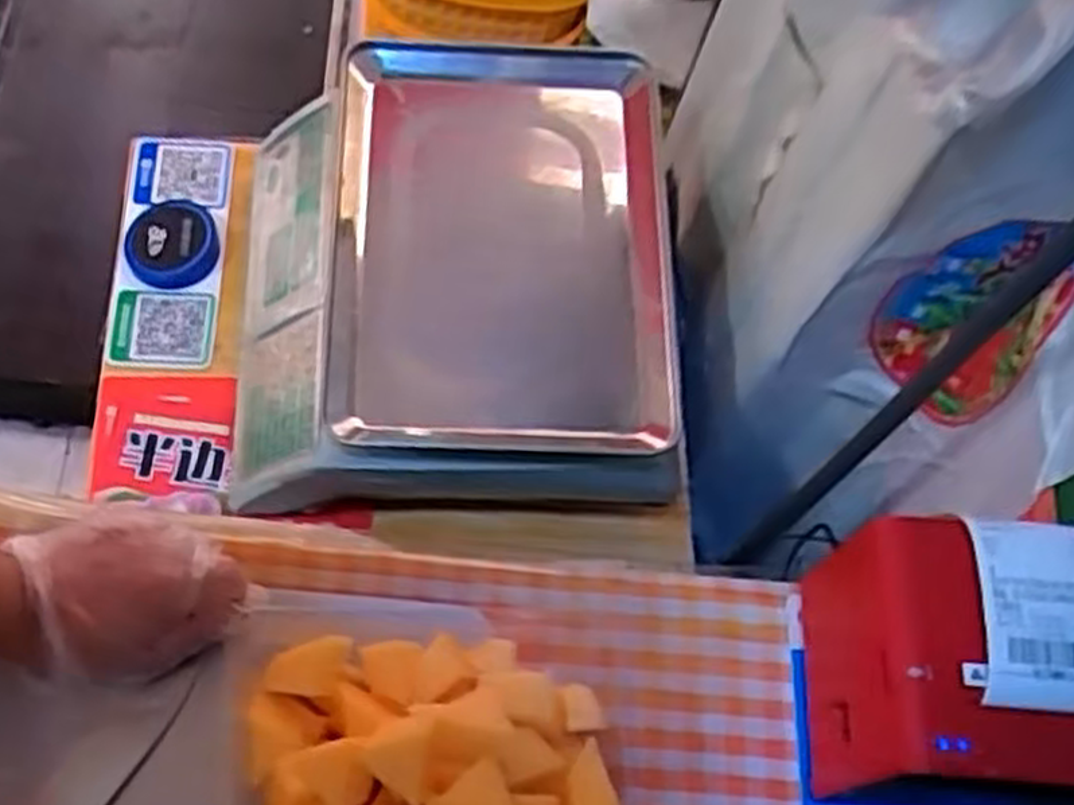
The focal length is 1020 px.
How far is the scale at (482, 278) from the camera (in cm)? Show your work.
Opposite edges: (452, 47), (452, 504)
True size ~ 33.1 cm
Apparent size = 504 - 47 = 457 px
Depth = focal length * true size / apparent size = 1020 * 33.1 / 457 = 73.9 cm
